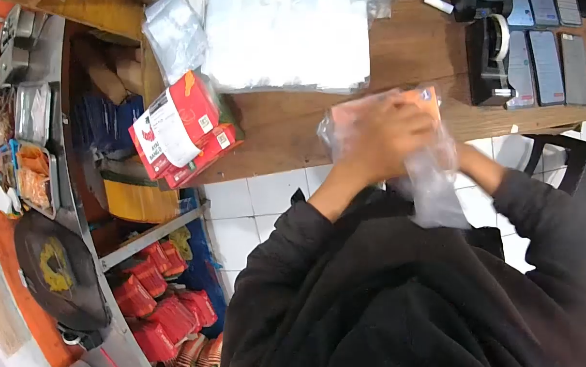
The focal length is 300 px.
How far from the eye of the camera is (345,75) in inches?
20.01

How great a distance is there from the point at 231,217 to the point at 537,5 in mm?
1631

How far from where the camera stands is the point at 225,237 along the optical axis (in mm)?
1608

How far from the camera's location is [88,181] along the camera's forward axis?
1415 millimetres

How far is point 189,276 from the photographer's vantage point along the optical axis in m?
1.51

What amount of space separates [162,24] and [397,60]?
499 millimetres

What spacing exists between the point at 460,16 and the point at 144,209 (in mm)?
1414

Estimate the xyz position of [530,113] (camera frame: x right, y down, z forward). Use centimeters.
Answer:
(47.0, -13.5, 44.6)

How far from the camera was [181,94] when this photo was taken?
0.47 meters

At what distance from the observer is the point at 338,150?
47.2 cm

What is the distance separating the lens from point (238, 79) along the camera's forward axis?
0.56 metres

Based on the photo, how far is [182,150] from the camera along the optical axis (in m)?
0.48

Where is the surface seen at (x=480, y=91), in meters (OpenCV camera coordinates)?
(0.349, -0.172, 0.461)

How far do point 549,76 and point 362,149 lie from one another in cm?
46.2

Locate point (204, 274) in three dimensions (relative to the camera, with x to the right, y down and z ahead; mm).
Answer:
(-496, 486, 1520)

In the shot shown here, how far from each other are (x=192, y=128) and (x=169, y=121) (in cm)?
4.6

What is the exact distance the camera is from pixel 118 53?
3.721 feet
